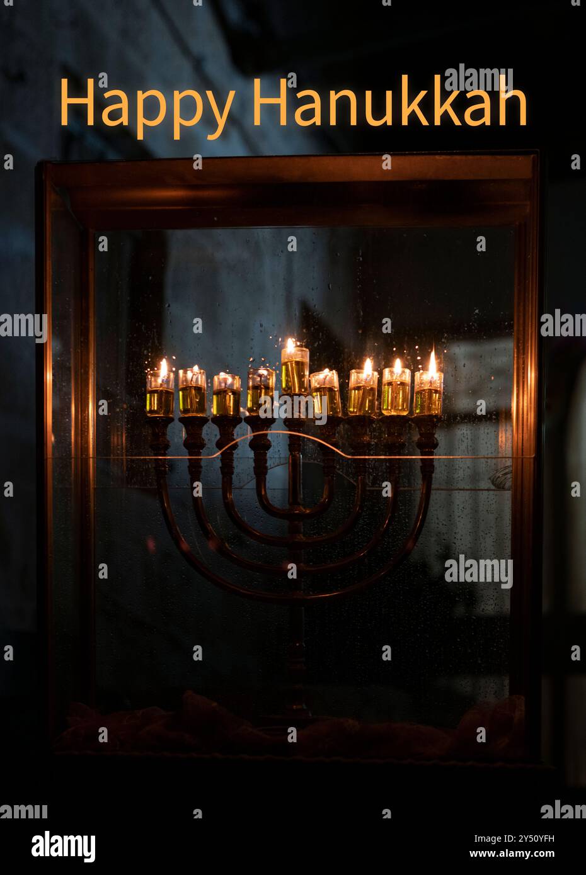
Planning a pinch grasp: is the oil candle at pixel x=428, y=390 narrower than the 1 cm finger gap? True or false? False
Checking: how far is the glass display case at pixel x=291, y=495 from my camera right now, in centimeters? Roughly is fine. Approx. 93 cm
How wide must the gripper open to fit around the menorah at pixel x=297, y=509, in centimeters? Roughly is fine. Approx. 25 cm
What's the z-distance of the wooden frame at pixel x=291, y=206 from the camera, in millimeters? Approx. 962 mm
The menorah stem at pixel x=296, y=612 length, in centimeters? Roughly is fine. Approx. 25 cm
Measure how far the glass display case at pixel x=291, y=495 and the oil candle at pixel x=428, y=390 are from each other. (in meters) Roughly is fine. Approx. 0.15 m
